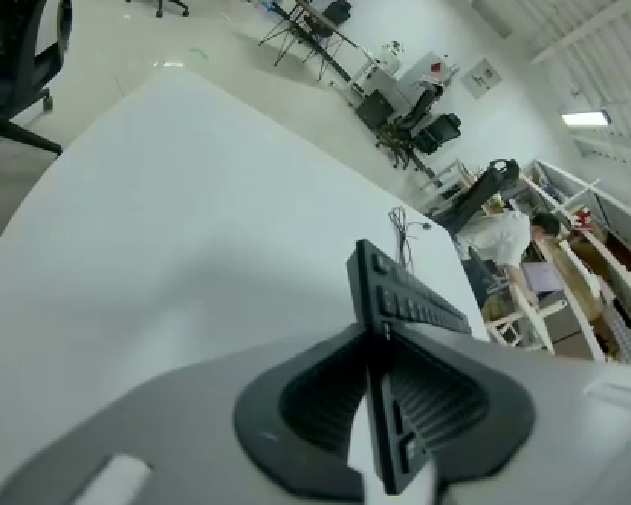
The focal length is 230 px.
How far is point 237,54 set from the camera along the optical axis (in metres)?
1.756

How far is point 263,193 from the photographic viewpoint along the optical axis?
0.295 metres

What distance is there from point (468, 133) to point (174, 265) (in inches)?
165.64

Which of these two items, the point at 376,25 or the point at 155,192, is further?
the point at 376,25

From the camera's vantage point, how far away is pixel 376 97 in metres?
2.624

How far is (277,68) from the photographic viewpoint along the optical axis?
2.111 meters

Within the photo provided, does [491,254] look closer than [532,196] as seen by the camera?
Yes

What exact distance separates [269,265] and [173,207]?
11.5 centimetres

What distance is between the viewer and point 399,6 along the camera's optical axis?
238.1cm

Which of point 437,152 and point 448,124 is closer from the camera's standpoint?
point 448,124

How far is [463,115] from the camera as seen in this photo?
280.1 cm

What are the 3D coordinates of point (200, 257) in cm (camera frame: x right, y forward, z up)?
(-10.9, 21.9, -0.7)

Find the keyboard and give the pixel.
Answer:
[401,293]

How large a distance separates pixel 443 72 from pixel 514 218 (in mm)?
2855

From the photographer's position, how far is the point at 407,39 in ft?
8.617

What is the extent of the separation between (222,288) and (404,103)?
3.781 m

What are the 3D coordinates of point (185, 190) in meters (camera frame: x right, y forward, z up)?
(-0.140, 0.234, 0.061)

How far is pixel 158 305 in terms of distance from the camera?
182 mm
